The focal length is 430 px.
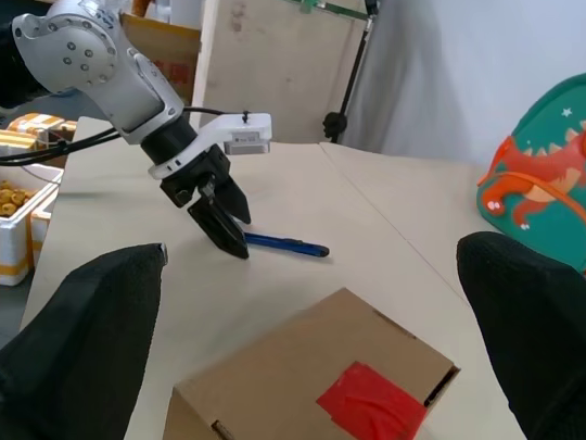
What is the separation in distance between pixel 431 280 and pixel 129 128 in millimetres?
330

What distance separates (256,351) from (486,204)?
1.702 ft

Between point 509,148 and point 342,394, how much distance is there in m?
0.575

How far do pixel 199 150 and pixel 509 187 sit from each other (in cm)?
47.6

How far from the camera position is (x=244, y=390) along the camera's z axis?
0.687ft

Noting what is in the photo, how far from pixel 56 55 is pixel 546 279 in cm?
34.0

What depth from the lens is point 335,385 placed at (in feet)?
0.738

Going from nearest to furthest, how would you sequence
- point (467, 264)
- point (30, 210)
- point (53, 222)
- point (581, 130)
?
point (467, 264), point (53, 222), point (581, 130), point (30, 210)

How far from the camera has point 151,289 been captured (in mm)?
91

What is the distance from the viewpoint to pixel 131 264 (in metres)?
0.082

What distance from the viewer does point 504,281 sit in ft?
0.263

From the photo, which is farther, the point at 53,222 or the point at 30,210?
the point at 30,210

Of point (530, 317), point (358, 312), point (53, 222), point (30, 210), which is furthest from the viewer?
point (30, 210)

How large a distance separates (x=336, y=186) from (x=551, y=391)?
569 mm

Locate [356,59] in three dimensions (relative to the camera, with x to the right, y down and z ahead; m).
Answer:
(0.162, -0.415, 1.096)

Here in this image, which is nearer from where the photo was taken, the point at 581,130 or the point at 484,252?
the point at 484,252

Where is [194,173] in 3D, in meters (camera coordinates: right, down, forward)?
(-0.087, -0.041, 0.375)

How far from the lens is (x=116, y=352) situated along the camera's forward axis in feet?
0.240

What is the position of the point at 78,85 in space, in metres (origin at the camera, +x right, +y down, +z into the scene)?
(-0.163, -0.102, 0.321)

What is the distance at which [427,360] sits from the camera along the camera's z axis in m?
0.254

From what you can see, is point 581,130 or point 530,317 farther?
point 581,130

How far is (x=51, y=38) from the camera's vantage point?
0.297 meters

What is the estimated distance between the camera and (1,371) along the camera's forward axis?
55 mm
